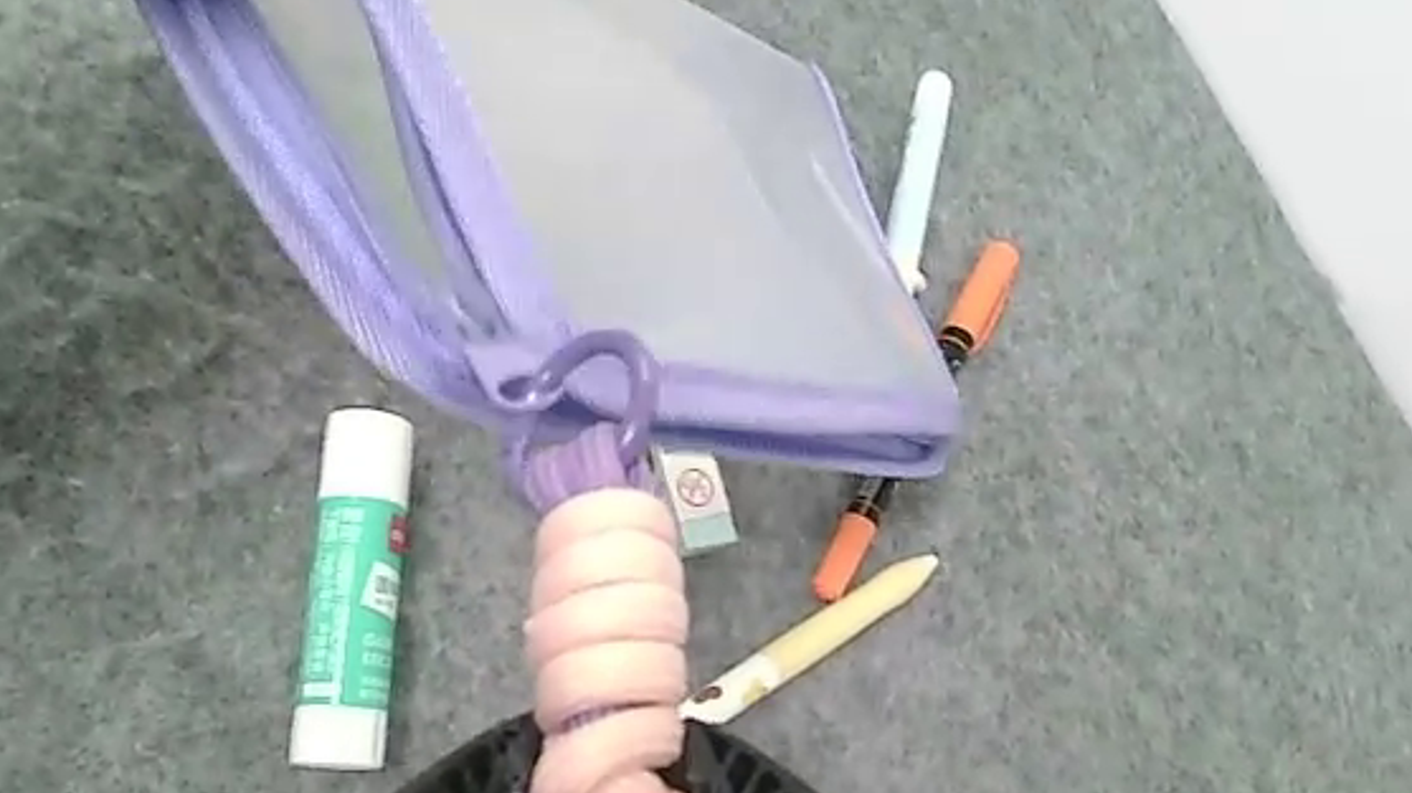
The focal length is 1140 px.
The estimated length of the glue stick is 3.2 inches.
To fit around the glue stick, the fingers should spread 0.8 inches.
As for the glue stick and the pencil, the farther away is the pencil.
